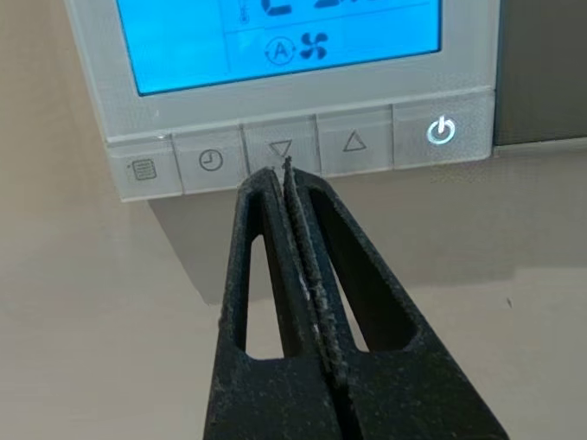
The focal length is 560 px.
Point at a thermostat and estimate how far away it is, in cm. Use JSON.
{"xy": [283, 26], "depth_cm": 11.1}
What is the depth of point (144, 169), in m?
0.126
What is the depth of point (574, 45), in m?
0.109
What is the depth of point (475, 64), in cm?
11.0
